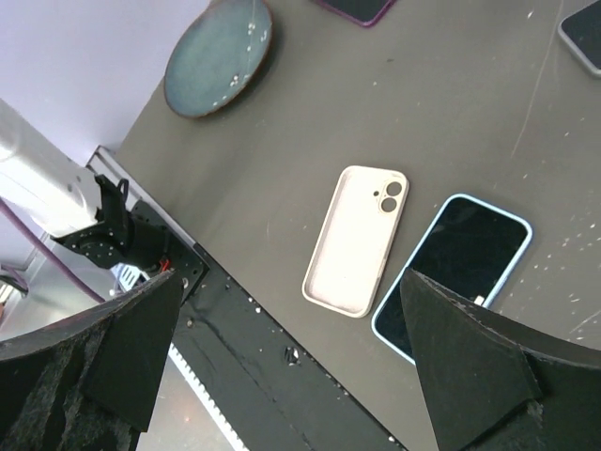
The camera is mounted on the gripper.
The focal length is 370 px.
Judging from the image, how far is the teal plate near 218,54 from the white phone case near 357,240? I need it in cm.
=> approx. 39.6 centimetres
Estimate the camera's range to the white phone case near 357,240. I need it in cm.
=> approx. 38.1 centimetres
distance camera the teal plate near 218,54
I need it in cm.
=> approx. 57.9 centimetres
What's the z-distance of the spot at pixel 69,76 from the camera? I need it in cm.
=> approx. 60.6 centimetres
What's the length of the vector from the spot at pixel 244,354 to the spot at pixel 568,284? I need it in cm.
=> approx. 31.4 centimetres
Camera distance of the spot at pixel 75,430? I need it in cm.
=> approx. 7.9 centimetres
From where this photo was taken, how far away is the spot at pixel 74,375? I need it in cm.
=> approx. 7.8 centimetres
